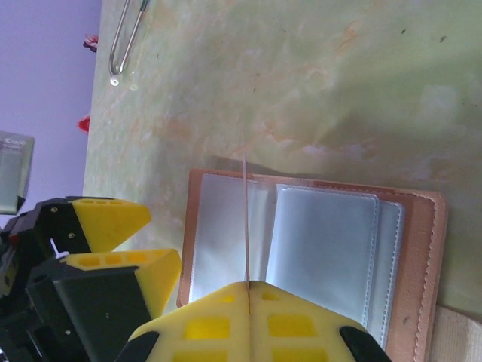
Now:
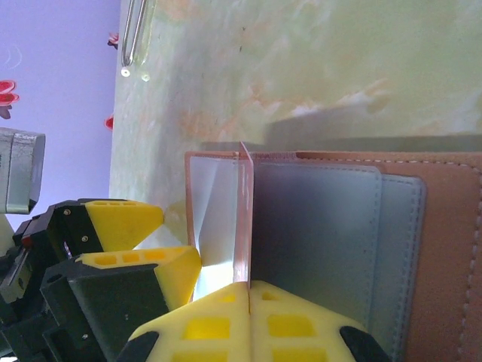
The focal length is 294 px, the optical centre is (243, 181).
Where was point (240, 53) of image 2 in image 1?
[254, 93]
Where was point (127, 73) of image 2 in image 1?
[116, 83]
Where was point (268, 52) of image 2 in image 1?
[281, 99]
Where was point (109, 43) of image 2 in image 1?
[85, 44]
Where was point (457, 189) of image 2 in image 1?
[419, 214]
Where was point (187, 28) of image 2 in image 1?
[194, 57]
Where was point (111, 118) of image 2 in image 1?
[84, 120]
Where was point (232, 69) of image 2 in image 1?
[245, 104]
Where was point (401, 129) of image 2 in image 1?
[385, 172]
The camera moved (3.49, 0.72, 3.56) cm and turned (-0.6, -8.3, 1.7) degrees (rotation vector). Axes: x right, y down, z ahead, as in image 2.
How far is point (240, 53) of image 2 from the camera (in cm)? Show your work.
In image 1: (254, 93)
Lens distortion: small
Corrected for the turn = (254, 93) rotated by (0.6, 8.3, -1.7) degrees = (295, 87)
Shift in x = 295 − 240 = 55 px
Pixels from centre = 295 − 243 = 52 px
Depth = (focal length × move right − pixels from centre × move ahead) / shift = (294 × 3.49 − 52 × 3.56) / 55 = (1026.06 − 185.12) / 55 = 840.94 / 55 = 15.3 cm
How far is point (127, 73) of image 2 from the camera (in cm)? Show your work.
In image 1: (116, 83)
Lens distortion: small
Corrected for the turn = (116, 83) rotated by (0.6, 8.3, -1.7) degrees = (161, 88)
Shift in x = 161 − 127 = 34 px
Pixels from centre = 161 − 243 = -82 px
Depth = (focal length × move right − pixels from centre × move ahead) / shift = (294 × 3.49 − (-82) × 3.56) / 34 = (1026.06 − (-291.92)) / 34 = 1317.98 / 34 = 38.8 cm
